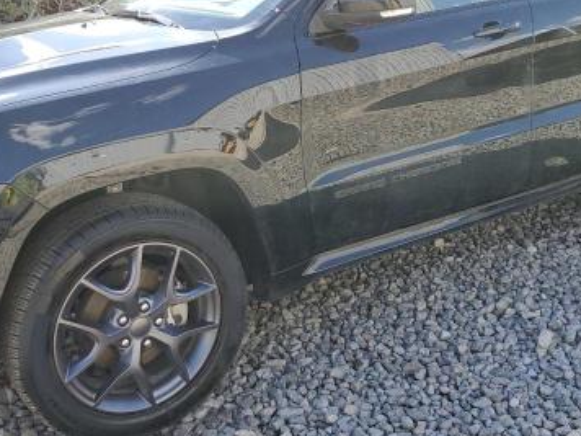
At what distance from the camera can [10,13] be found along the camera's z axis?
6.68m

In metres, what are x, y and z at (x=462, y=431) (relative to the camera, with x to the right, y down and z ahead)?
(0.61, 0.75, 2.84)

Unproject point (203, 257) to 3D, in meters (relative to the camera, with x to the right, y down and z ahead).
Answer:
(-0.30, 0.13, 2.78)

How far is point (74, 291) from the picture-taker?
2.58 meters

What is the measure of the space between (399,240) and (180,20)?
126 cm

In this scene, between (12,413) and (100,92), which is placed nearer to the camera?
(100,92)

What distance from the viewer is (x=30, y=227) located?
246cm

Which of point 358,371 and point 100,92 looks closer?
point 100,92

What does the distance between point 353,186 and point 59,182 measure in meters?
1.15

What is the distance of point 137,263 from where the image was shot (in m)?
2.68

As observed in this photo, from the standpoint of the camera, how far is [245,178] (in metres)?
2.81

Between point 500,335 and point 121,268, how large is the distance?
164cm

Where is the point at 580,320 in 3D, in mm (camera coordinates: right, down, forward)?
(1265, 446, 3479)

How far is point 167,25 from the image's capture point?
3053 mm

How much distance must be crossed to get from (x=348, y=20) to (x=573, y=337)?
1646 mm

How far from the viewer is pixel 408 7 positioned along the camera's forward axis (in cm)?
289

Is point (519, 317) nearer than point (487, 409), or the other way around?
point (487, 409)

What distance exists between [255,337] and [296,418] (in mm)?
567

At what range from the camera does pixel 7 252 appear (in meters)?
2.45

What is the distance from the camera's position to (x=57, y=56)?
2746mm

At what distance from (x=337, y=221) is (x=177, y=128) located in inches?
31.4
